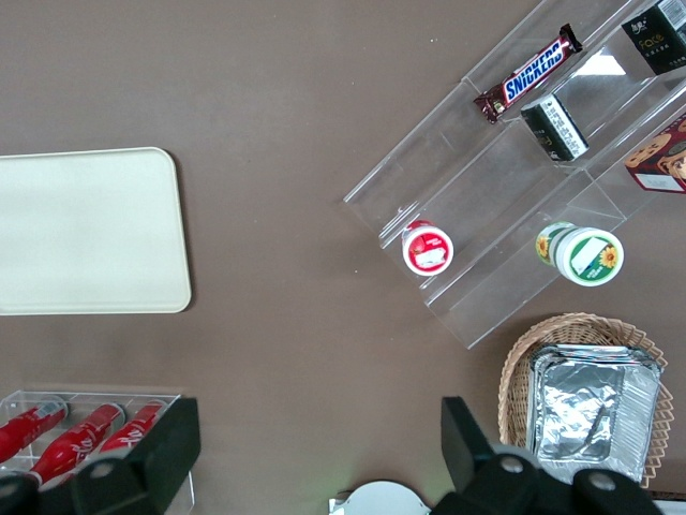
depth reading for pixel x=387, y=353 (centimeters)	65.7
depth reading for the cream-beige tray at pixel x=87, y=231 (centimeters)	65.2
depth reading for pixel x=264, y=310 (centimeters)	65.7
